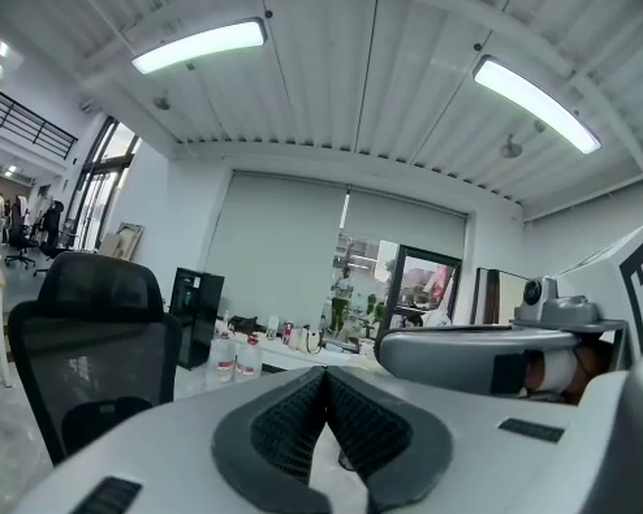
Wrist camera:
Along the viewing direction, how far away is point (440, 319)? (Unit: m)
1.739 metres or so.

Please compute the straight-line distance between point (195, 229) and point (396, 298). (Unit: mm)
Straight line: 2931 millimetres.

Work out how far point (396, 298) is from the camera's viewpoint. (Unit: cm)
It's about 247.6 centimetres away.

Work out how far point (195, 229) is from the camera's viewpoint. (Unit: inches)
Its depth is about 98.9 inches.

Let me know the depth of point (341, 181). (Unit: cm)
268.4 centimetres.

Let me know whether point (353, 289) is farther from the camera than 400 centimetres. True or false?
false

